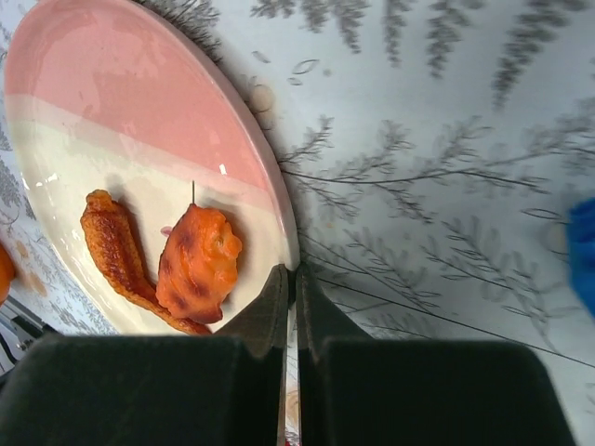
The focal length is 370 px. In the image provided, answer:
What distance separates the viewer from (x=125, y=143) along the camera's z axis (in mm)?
176

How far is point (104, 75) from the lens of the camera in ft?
0.54

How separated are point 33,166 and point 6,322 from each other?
39.0cm

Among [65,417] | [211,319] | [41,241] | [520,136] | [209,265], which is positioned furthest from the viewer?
[41,241]

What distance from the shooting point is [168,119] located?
0.15 m

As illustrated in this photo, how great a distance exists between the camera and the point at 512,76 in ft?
0.30

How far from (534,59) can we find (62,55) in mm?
197

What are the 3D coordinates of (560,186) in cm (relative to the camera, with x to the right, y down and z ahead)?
(6.9, -1.1, 9.5)

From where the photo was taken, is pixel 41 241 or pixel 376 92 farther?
pixel 41 241

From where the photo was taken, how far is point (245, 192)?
0.477 feet

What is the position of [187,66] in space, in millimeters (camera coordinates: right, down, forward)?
(-42, -61, 138)

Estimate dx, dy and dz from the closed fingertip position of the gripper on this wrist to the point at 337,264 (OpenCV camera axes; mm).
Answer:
(17, -4, -4)

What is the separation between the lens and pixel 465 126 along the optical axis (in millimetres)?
101

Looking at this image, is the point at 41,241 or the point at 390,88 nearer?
the point at 390,88

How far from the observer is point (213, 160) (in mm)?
148

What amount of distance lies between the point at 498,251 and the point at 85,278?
0.856 feet

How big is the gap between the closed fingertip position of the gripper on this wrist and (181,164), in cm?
6.9

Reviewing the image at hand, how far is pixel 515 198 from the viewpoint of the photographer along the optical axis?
3.99 inches

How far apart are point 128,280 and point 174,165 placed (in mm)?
71

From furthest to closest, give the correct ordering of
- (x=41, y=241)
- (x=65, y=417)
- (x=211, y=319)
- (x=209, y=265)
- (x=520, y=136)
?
(x=41, y=241)
(x=211, y=319)
(x=209, y=265)
(x=520, y=136)
(x=65, y=417)

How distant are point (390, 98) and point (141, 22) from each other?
0.10 metres

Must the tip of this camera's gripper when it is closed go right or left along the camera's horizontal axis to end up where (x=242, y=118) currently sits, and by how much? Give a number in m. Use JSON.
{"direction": "left", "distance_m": 0.018}

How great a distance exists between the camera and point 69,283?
12.30 inches

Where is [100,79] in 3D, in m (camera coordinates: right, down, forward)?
(-0.091, -0.069, 0.168)

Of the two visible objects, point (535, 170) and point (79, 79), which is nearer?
point (535, 170)

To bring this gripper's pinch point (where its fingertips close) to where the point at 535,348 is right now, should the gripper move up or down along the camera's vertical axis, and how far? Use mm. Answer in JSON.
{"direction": "down", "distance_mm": 20}
